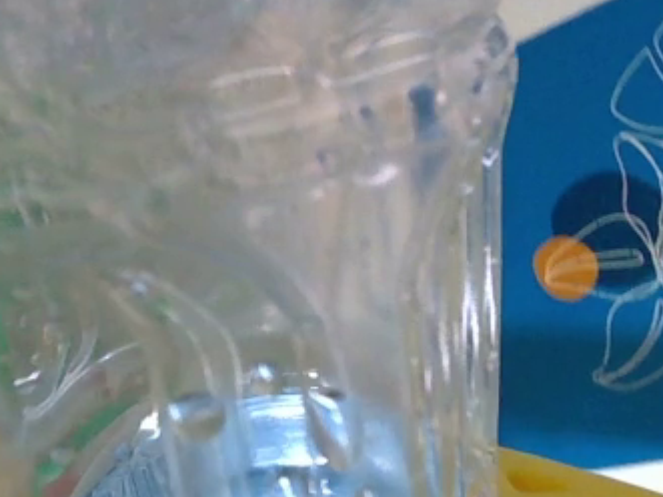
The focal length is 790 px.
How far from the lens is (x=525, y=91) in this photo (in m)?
0.81

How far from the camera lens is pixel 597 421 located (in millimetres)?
796

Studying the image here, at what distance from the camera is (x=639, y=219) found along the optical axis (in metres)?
0.76

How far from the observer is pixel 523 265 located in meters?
0.83

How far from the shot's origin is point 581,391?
2.638ft

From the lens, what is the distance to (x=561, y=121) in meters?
0.80

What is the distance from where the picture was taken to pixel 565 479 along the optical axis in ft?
0.28

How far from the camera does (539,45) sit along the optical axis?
31.64 inches

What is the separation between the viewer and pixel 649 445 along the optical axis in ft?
2.53
